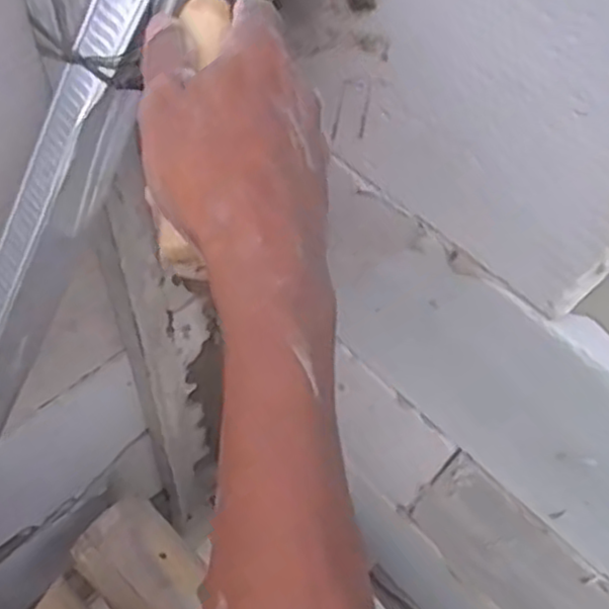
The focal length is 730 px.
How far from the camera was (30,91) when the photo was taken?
38.1 centimetres

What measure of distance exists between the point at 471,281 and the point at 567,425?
119mm

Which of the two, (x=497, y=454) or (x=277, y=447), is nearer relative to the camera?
(x=277, y=447)

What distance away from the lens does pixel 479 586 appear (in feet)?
2.504

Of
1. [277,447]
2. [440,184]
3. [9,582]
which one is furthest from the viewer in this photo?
[9,582]

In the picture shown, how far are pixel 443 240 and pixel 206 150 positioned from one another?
26.1cm

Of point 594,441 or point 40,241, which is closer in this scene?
point 40,241

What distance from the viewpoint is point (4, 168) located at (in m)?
0.403

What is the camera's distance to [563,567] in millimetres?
632

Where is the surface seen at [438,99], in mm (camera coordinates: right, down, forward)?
(73, -112, 422)

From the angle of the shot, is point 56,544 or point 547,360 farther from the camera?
point 56,544

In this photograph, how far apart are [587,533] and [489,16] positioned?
386 millimetres

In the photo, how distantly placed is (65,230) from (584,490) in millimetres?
393

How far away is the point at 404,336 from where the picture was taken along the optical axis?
58.3cm

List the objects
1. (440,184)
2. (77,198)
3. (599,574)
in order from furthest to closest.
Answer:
1. (599,574)
2. (440,184)
3. (77,198)

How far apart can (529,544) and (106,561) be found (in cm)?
40.8

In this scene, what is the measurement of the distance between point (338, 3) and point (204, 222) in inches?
9.20

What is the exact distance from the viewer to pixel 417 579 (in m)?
0.955

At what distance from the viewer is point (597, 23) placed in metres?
0.327

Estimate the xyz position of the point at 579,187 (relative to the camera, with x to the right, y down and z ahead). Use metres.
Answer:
(0.135, -0.057, 0.384)

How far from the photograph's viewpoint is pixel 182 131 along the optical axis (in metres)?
0.263

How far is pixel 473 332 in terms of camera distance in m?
0.522

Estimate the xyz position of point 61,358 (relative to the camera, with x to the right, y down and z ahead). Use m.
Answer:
(-0.197, 0.045, 0.576)
